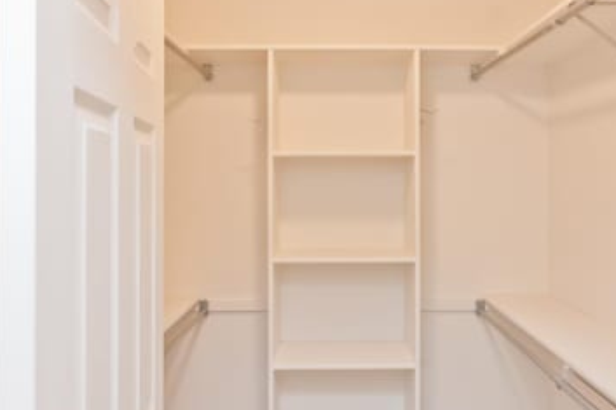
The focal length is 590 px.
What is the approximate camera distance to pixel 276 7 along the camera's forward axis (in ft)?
8.20

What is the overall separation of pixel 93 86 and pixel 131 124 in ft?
0.76

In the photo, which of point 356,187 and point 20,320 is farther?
point 356,187

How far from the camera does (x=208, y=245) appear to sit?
255 centimetres

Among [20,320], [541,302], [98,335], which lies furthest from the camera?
[541,302]

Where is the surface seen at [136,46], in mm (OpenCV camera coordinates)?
(-316, -295, 1090)

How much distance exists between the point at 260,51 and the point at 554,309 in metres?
1.50

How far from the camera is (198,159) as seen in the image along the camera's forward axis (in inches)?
99.8

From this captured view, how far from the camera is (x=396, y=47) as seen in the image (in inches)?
85.7

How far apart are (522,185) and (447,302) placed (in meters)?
0.61

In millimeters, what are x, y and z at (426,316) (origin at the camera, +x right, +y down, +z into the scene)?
(517, 483, 2547)

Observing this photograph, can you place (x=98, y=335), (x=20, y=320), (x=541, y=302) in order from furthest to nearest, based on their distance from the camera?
1. (x=541, y=302)
2. (x=98, y=335)
3. (x=20, y=320)

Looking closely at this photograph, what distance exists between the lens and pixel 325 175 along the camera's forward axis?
2.53 metres

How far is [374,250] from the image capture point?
2.44 metres

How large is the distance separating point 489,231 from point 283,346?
3.33 ft

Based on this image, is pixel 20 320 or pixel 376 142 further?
pixel 376 142

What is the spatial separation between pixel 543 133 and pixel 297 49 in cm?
115

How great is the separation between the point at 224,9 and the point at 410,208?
3.81 feet

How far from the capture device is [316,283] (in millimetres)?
2551

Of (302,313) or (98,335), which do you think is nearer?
(98,335)

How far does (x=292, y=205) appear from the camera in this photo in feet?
8.33

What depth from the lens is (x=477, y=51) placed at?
87.7 inches

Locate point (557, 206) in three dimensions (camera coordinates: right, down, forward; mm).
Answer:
(1049, 6, 2424)
